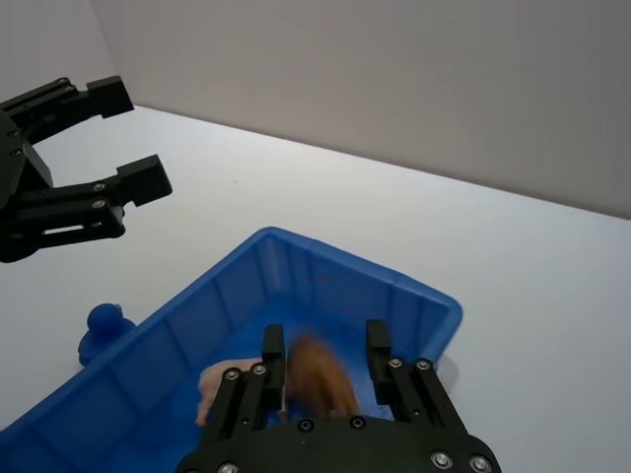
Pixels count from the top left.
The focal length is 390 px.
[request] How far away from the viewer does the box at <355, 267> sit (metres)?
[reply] Roughly 0.295 m
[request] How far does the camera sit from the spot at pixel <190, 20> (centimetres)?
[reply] Roughly 62.3 cm
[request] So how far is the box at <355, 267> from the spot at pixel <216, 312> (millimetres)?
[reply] Roughly 117 mm
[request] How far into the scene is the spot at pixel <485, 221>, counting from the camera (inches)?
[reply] Roughly 17.1 in
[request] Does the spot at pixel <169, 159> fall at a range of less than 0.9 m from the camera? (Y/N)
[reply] Y
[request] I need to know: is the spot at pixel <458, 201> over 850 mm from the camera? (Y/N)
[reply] N
